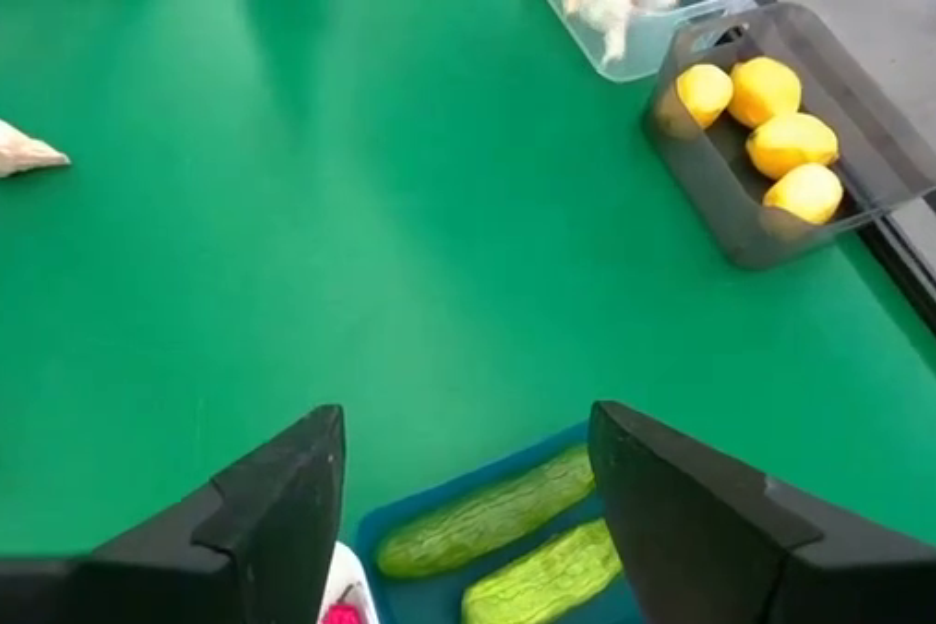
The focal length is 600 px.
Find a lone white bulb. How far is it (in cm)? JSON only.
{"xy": [8, 150], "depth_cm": 46.8}
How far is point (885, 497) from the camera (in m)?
0.428
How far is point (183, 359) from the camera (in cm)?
43.7
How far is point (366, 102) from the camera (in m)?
0.538
